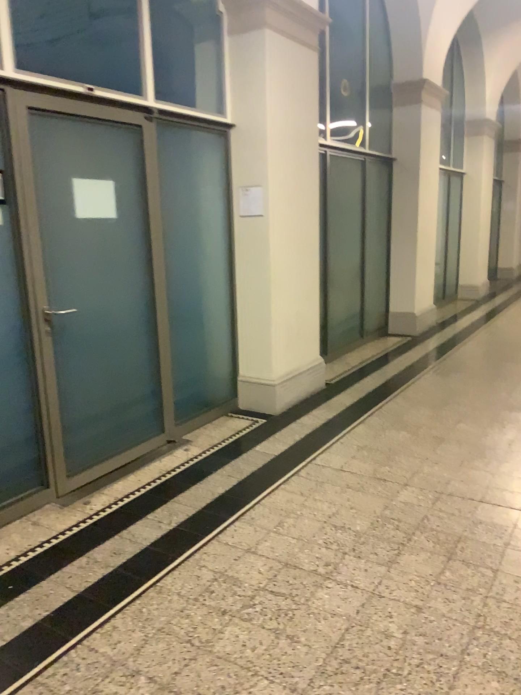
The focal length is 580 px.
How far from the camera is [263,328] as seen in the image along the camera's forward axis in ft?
14.8

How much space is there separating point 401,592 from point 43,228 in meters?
2.44

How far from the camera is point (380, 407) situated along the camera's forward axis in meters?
4.53

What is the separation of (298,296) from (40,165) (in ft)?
7.87

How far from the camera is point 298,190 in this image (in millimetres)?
4637

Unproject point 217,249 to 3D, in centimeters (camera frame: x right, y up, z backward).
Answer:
(-33, 71, -453)

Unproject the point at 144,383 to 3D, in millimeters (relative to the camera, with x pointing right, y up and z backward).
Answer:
(-762, -283, -3814)

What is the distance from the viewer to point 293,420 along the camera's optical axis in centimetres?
435

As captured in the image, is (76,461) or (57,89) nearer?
(57,89)

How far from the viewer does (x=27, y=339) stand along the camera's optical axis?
3014 millimetres

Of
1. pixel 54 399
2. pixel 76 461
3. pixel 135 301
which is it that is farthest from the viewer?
pixel 135 301

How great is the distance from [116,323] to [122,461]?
0.88 metres

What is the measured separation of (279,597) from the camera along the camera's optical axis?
2.31m

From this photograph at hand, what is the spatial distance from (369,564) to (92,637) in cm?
116

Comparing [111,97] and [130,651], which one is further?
[111,97]

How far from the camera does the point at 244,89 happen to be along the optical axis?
13.5 ft

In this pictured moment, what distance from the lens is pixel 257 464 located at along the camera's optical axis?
3.62m

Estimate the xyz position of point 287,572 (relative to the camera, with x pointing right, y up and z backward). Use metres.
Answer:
(0.12, -0.99, -2.47)

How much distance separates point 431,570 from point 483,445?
1527mm

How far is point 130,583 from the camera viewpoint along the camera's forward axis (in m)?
2.42

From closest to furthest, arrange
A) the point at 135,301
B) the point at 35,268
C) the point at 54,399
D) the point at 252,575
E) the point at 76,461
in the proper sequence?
the point at 252,575 → the point at 35,268 → the point at 54,399 → the point at 76,461 → the point at 135,301

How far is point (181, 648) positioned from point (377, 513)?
1272 millimetres

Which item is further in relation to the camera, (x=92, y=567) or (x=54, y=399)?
(x=54, y=399)
